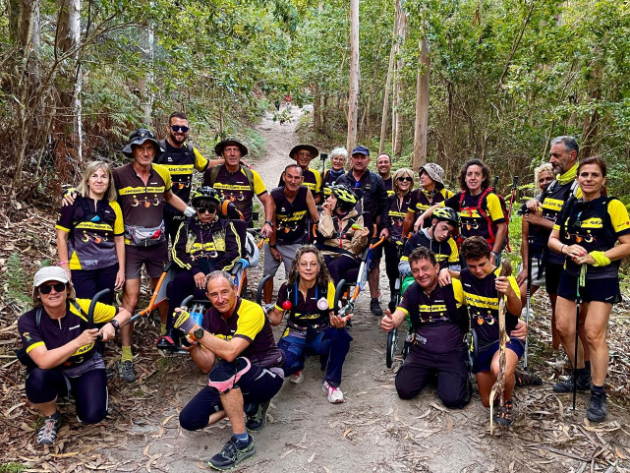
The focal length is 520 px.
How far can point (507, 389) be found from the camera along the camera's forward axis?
14.7 ft

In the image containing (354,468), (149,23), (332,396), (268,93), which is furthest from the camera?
(268,93)

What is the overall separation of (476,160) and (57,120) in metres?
6.11

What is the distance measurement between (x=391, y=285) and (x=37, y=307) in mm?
4435

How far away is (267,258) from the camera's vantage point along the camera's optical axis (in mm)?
6602

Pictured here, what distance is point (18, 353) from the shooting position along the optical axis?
13.6ft

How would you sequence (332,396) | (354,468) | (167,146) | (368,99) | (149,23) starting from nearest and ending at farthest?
(354,468), (332,396), (167,146), (149,23), (368,99)

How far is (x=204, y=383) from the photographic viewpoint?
527cm

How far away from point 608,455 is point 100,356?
14.2 feet

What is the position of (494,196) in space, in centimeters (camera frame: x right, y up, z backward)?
(193, 43, -558)

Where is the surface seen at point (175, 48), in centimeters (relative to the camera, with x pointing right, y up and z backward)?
(-190, 255, -709)

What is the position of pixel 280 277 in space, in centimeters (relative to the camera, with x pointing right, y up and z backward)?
(-58, -70, -873)

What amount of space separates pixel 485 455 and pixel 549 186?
2.87 m

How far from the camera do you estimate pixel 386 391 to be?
16.7 ft

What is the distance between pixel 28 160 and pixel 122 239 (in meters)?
3.45

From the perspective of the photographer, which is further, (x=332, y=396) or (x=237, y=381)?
(x=332, y=396)

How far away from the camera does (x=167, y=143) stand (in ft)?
20.0

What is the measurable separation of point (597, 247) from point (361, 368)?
2.60 metres

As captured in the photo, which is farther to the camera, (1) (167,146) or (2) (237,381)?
(1) (167,146)

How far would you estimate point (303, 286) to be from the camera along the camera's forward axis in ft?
16.9

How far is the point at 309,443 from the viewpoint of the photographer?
4.33 meters

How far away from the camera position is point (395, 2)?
1904 cm

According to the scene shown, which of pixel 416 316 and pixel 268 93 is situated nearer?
pixel 416 316
